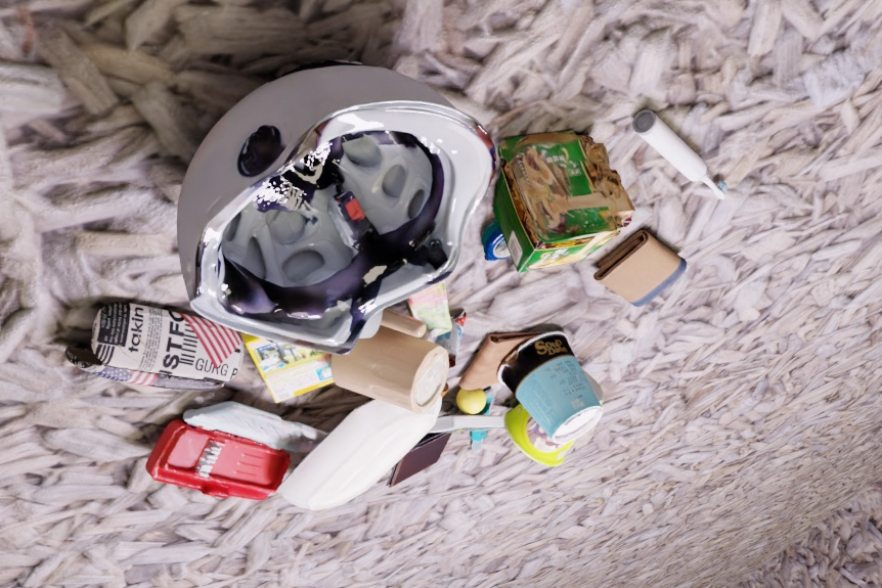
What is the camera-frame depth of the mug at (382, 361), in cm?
102.0
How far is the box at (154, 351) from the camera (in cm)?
92.7
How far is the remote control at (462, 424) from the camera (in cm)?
130.2
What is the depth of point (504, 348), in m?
1.247
